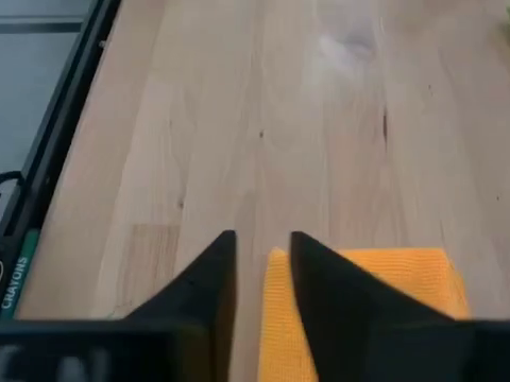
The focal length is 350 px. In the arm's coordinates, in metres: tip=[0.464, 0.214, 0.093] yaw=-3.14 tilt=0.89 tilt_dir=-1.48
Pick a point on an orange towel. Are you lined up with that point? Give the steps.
Orange towel: pixel (417, 270)
Going straight down, the gripper lands at: (271, 302)
Offset right in the image ~ 0.073 m
Offset up in the image ~ 0.014 m
Image right, in the arm's axes = (cos(yaw), sin(yaw)) = (cos(-3.14), sin(-3.14)) = (-1.000, -0.002)
Image up, in the arm's axes = (-sin(yaw), cos(yaw)) = (0.002, -1.000)
Move = offset right * image right + offset up * image up = 0.073 * (-1.000, -0.002) + 0.014 * (0.002, -1.000) = (-0.073, -0.014) m
Goal = tip + move = (0.464, 0.214) + (-0.073, -0.014) = (0.391, 0.200) m
Length of the move = sqrt((-0.073)**2 + (-0.014)**2) = 0.074 m
Lined up (within 0.02 m)? 0.074 >= 0.02, so no
